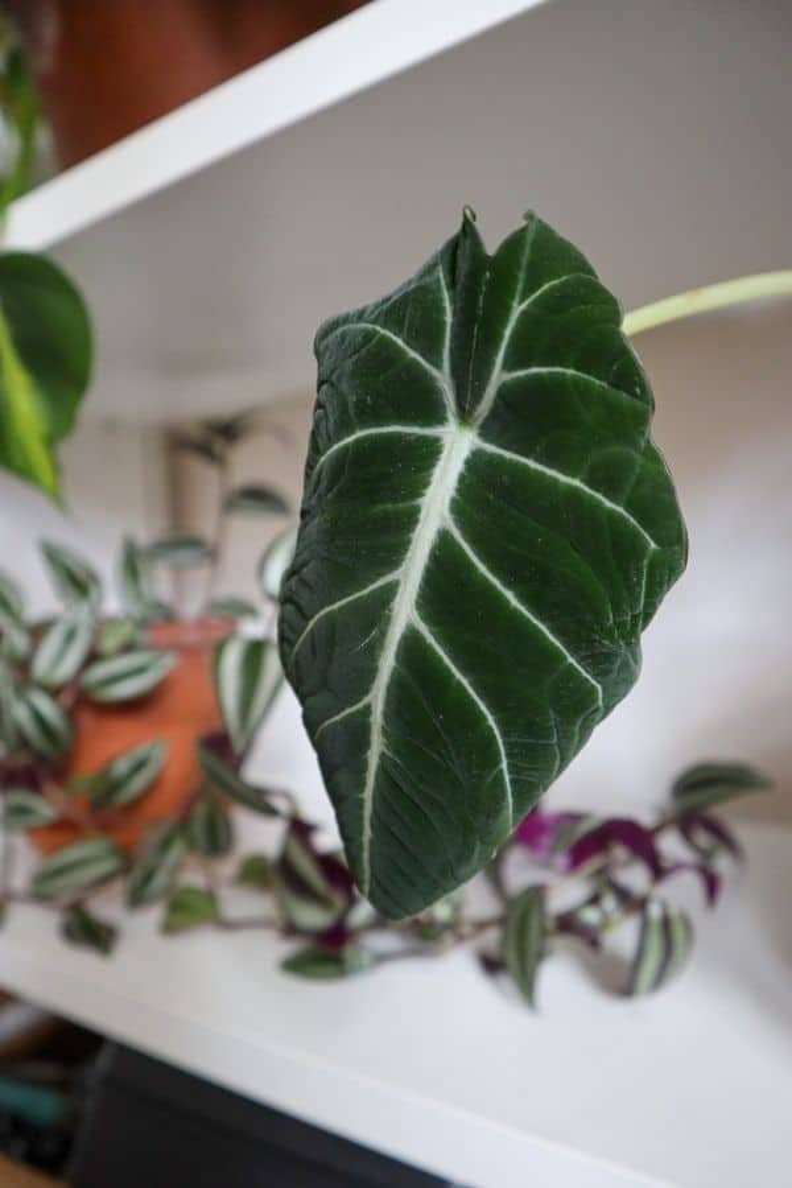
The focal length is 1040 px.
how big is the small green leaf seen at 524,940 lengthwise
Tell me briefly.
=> Maybe 4.6 cm.
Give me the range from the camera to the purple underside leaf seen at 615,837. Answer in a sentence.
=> That's 42.0 cm.
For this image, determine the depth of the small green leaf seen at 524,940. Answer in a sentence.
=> It's 41.8 cm away.
